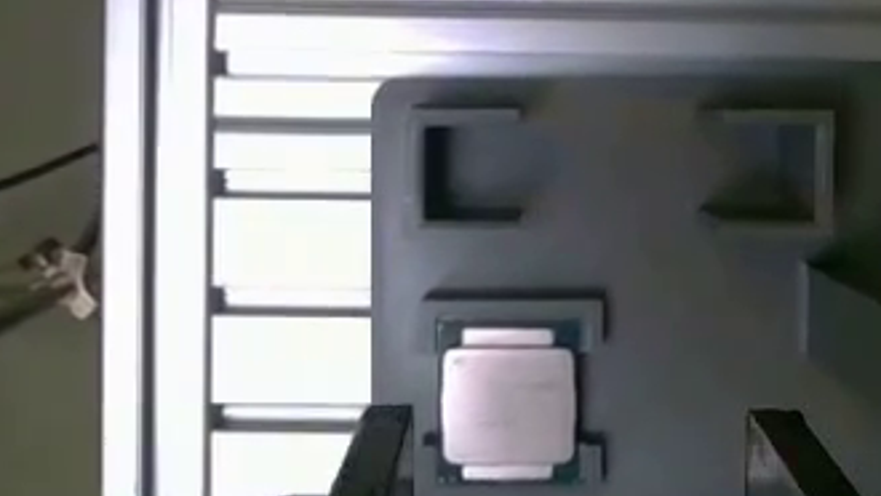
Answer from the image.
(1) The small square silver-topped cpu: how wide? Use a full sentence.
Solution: A gripper closing on the small square silver-topped cpu needs an opening of about 4.2 cm.
